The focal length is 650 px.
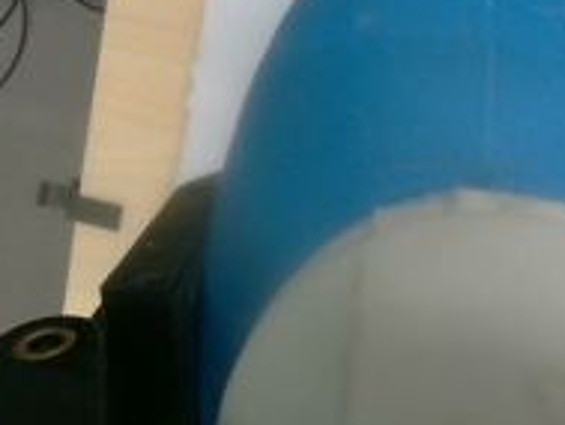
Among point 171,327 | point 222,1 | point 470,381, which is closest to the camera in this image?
point 470,381

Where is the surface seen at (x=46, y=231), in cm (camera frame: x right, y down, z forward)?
(-39.1, 3.0, 114.0)

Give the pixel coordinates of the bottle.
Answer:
[458, 97]

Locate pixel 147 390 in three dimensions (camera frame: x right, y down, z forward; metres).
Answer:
(-0.017, 0.023, 0.090)

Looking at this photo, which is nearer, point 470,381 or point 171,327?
point 470,381

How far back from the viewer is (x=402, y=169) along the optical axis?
0.079 m

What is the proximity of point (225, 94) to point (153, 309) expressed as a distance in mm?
409

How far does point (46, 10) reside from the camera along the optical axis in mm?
1097

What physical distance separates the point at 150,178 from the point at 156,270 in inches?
16.91

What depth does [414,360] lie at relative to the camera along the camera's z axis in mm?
63

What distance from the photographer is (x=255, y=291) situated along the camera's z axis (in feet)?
0.279

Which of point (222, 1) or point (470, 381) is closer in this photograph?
point (470, 381)

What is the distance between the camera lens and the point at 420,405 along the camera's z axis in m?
0.061

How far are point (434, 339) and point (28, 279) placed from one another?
3.860 feet

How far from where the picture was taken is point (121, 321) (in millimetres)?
87

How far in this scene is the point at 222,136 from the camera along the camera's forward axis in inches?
19.06

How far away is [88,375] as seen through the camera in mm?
77
